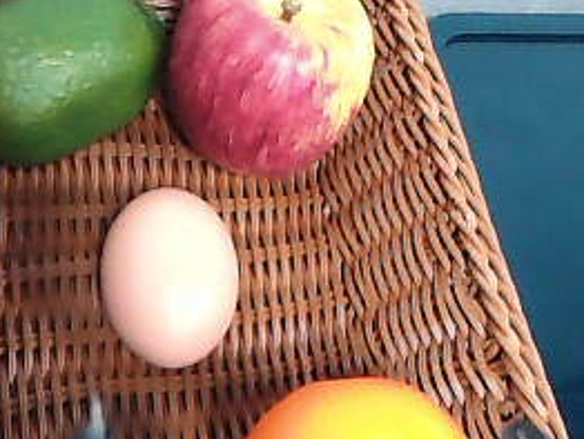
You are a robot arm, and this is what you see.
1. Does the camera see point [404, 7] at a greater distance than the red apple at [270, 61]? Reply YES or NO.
YES
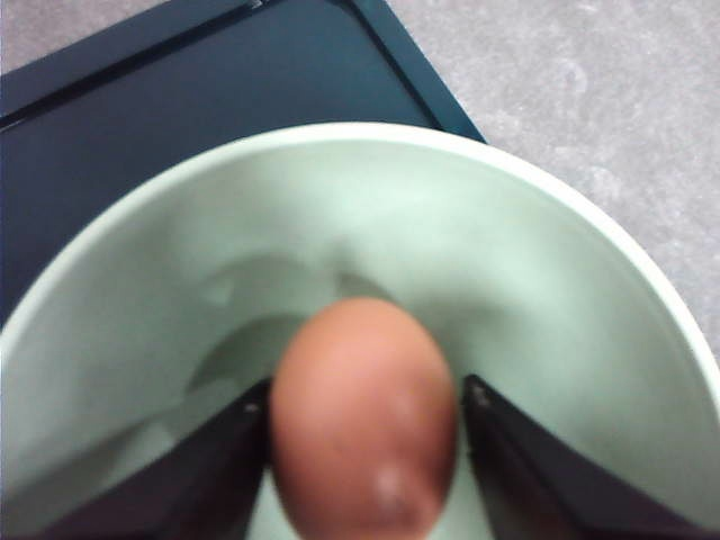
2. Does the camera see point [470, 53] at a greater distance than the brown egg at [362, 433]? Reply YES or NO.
YES
